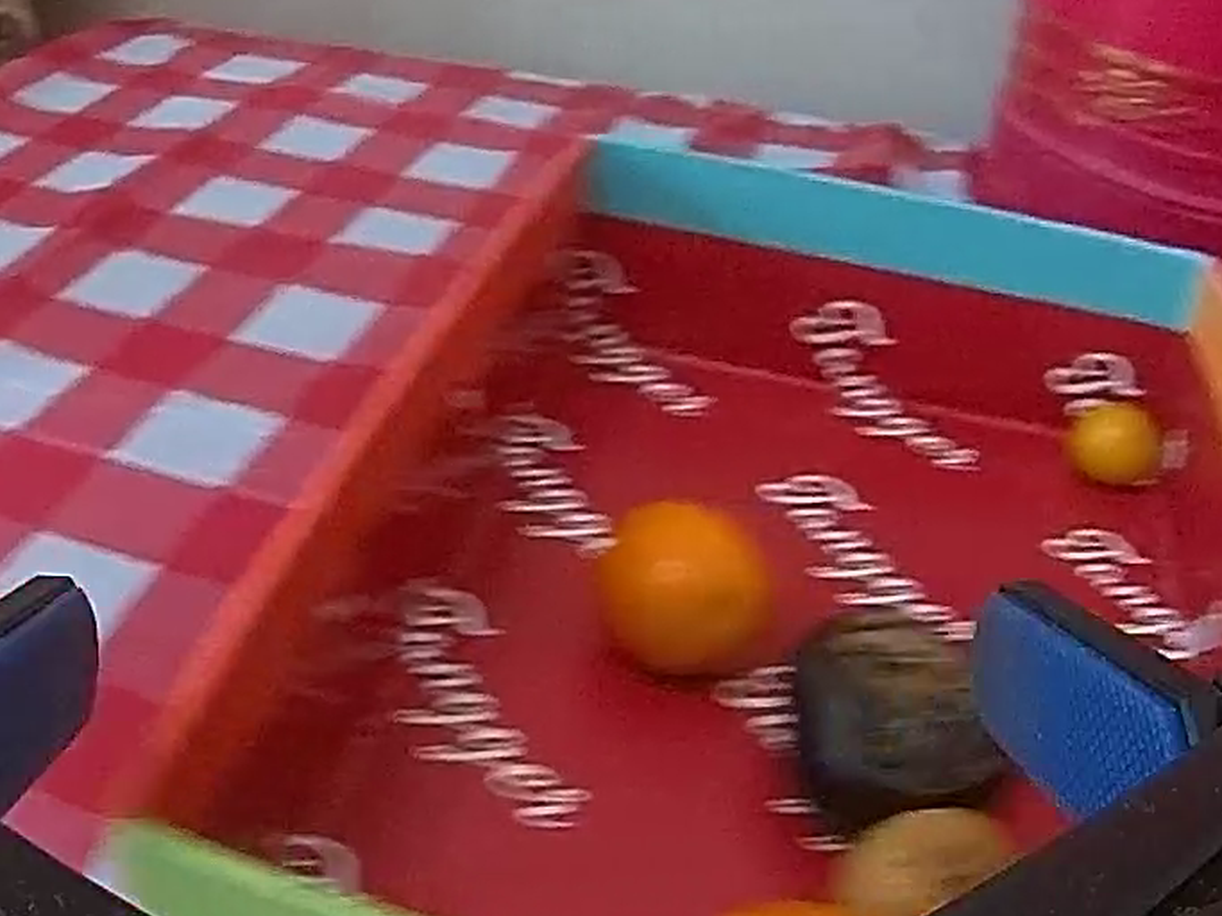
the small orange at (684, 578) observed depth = 23 cm
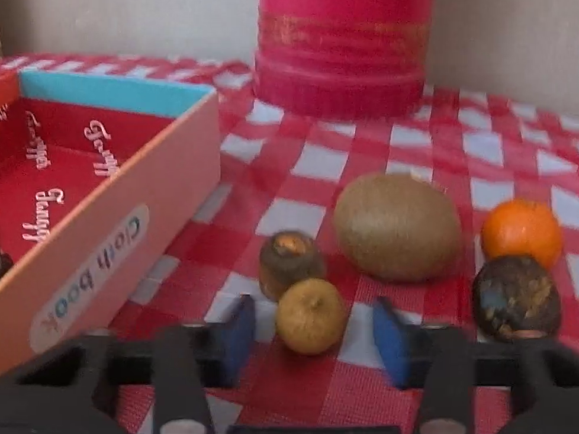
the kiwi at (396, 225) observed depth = 18 cm
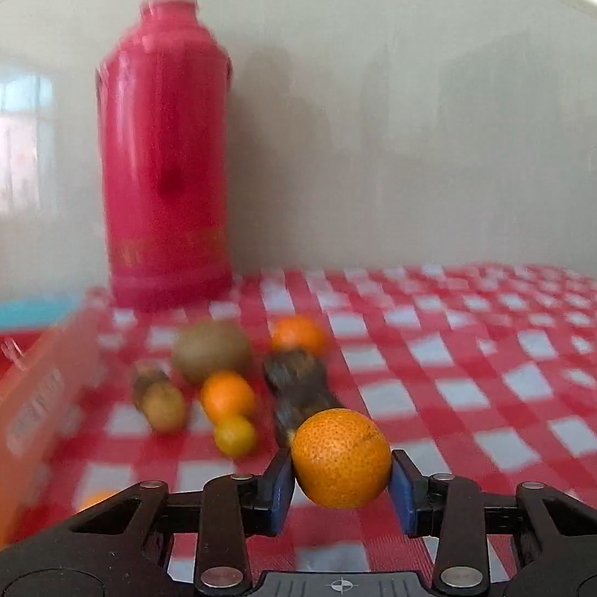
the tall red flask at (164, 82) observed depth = 28 cm
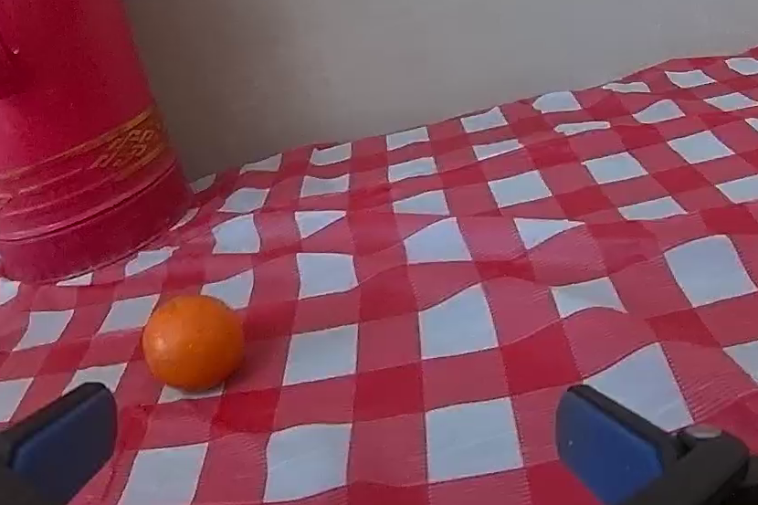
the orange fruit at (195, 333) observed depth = 26 cm
